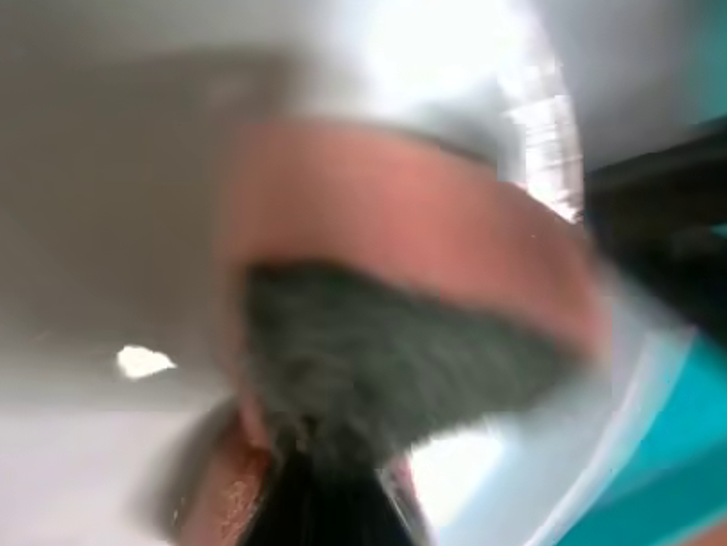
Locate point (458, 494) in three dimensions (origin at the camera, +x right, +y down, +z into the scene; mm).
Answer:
(23, 54, 143)

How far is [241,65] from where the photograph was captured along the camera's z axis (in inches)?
3.03

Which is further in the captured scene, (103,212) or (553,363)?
(553,363)

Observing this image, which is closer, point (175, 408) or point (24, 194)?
point (24, 194)

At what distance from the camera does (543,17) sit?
92 millimetres

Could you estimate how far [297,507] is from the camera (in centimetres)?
7.3

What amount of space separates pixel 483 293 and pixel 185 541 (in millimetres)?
75

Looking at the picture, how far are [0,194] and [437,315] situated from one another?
0.067 meters

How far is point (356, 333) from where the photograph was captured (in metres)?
0.093

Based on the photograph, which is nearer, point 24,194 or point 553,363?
point 24,194

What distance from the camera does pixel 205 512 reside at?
107mm

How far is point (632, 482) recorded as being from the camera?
0.177 m

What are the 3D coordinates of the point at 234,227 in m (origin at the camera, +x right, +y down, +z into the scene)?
(-0.019, -0.007, 0.086)

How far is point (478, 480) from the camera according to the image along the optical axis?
0.143m

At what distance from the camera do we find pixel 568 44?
0.097 metres

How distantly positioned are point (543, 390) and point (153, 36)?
0.285 feet

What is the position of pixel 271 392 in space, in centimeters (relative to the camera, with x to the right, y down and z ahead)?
(-1.4, 1.8, 9.0)

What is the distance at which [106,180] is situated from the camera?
7.7 cm

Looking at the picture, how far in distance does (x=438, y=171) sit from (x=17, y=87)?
0.198 ft

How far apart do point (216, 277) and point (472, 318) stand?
44 millimetres

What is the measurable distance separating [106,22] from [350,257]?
0.151ft
